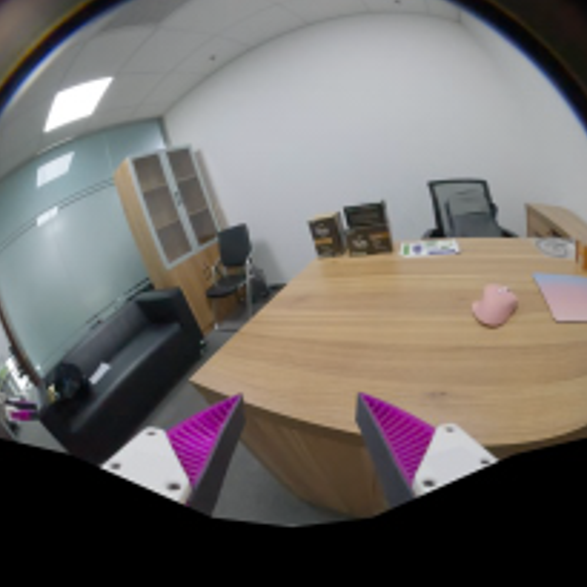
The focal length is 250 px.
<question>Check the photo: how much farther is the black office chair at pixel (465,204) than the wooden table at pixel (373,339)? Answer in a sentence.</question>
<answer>My estimate is 0.66 m.</answer>
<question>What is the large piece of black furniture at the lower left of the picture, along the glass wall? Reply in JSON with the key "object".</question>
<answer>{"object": "sofa"}</answer>
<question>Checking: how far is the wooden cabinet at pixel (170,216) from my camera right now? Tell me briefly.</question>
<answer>Looks like 2.05 m.</answer>
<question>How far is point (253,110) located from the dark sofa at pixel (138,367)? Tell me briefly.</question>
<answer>Somewhere around 2.36 m.</answer>
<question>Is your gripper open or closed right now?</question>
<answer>It is open</answer>
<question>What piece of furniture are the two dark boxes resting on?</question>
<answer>The wooden table</answer>
